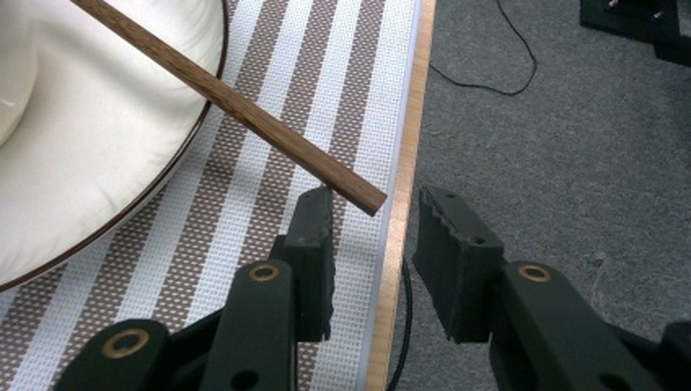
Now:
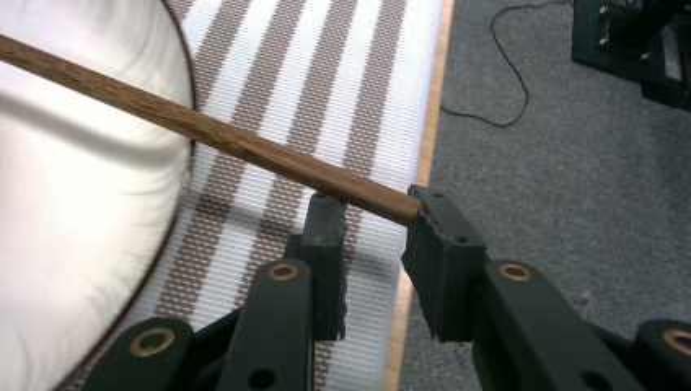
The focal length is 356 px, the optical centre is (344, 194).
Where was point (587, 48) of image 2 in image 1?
[596, 11]
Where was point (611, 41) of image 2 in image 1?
[621, 2]
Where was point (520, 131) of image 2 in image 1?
[529, 98]
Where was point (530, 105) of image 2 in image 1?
[538, 72]
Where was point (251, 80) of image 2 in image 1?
[265, 7]
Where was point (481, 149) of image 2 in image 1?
[490, 118]
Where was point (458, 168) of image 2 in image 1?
[468, 138]
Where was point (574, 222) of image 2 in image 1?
[586, 185]
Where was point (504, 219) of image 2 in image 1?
[515, 185]
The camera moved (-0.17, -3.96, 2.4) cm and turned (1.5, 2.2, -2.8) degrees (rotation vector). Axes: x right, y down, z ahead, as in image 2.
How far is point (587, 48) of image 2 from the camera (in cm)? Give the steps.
In image 1: (596, 11)
Lens distortion: small
With the camera's turn undone = (596, 11) rotated by (-1.5, -2.2, 2.8) degrees = (581, 39)
Disparity in y = 39 - 48 = -9 px, too small to triangulate
Estimated depth ~ 106.1 cm
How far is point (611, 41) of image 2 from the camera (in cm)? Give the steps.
In image 1: (621, 2)
Lens distortion: small
With the camera's turn undone = (621, 2) rotated by (-1.5, -2.2, 2.8) degrees = (605, 32)
Disparity in y = 32 - 41 = -9 px, too small to triangulate
Estimated depth ~ 107.3 cm
